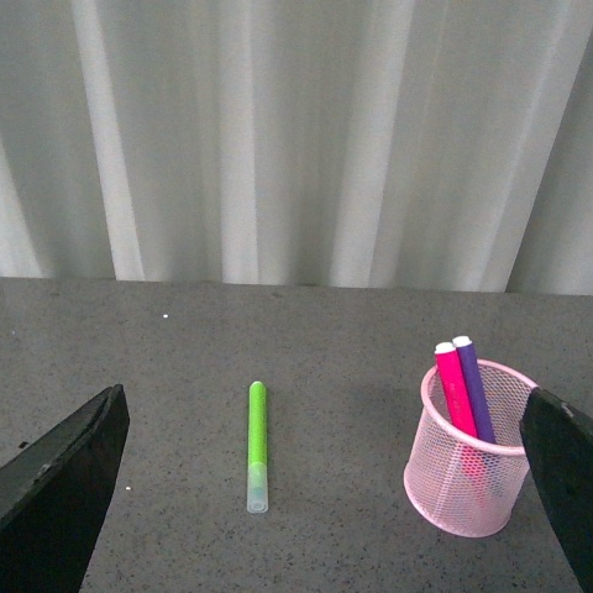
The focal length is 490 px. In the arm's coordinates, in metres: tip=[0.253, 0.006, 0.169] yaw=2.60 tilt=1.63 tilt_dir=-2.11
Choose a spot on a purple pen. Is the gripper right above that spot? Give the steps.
Purple pen: pixel (465, 349)
Spot straight below the gripper: below the picture
Gap right in the picture ≈ 0.122 m
Gap up in the picture ≈ 0.198 m
Picture right, in the arm's axes = (cos(yaw), sin(yaw)) = (cos(2.60), sin(2.60)) = (-0.857, 0.516)
Picture up, in the arm's axes = (-sin(yaw), cos(yaw)) = (-0.516, -0.857)
Move = gap right × picture right + gap up × picture up = 0.122 × (-0.857, 0.516) + 0.198 × (-0.516, -0.857) = (-0.207, -0.107) m
New position = tip + move = (0.253, 0.006) + (-0.207, -0.107) = (0.046, -0.101) m
Distance to move = √((-0.207)² + (-0.107)²) = 0.233 m
Lined up (within 0.02 m)? 0.233 ≥ 0.02, so no
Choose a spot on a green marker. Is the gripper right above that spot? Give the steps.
Green marker: pixel (256, 454)
Spot straight below the gripper: below the picture
Gap right in the picture ≈ -0.016 m
Gap up in the picture ≈ 0.227 m
Picture right, in the arm's axes = (cos(yaw), sin(yaw)) = (cos(2.60), sin(2.60)) = (-0.857, 0.516)
Picture up, in the arm's axes = (-sin(yaw), cos(yaw)) = (-0.516, -0.857)
Move = gap right × picture right + gap up × picture up = -0.016 × (-0.857, 0.516) + 0.227 × (-0.516, -0.857) = (-0.103, -0.203) m
New position = tip + move = (0.253, 0.006) + (-0.103, -0.203) = (0.150, -0.197) m
Distance to move = √((-0.103)² + (-0.203)²) = 0.228 m
Lined up (within 0.02 m)? 0.228 ≥ 0.02, so no
